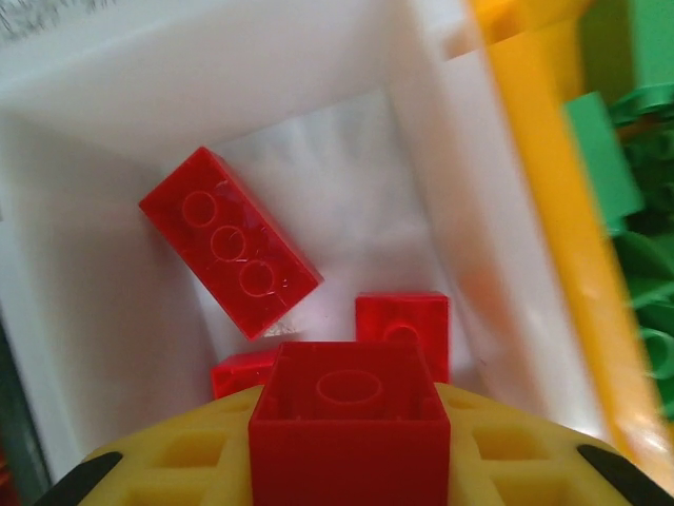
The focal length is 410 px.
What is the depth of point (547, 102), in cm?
8.2
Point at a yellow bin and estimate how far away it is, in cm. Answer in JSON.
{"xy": [548, 211], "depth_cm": 8.3}
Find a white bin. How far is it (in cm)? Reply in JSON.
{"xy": [126, 95], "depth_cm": 10.8}
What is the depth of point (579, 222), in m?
0.082
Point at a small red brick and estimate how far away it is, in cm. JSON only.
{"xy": [402, 322], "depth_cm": 13.8}
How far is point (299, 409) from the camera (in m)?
0.074
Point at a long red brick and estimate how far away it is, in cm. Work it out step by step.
Pixel: (232, 240)
Edges: (172, 173), (287, 311)
Apparent size = sqrt((287 - 172)^2 + (311 - 173)^2) = 180 px
True size: about 6.3 cm
Distance from the camera = focal length * true size / apparent size = 410 * 6.3 / 180 = 14.3 cm
